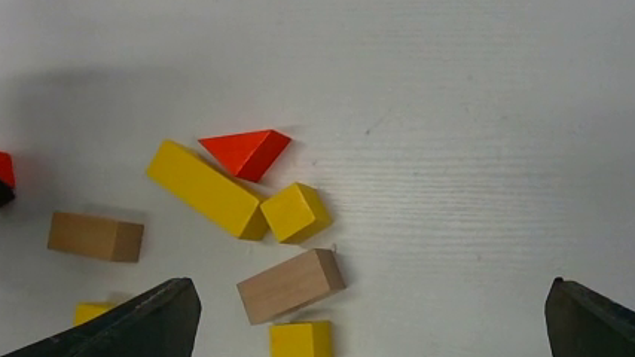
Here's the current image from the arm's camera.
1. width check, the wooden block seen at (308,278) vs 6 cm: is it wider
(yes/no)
No.
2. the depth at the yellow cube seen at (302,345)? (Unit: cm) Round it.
Its depth is about 30 cm.
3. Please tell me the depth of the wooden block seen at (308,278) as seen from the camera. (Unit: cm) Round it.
That's 30 cm.
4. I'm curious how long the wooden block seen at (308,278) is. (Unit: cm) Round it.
Approximately 5 cm.
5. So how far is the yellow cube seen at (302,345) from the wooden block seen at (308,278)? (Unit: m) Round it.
That's roughly 0.03 m.
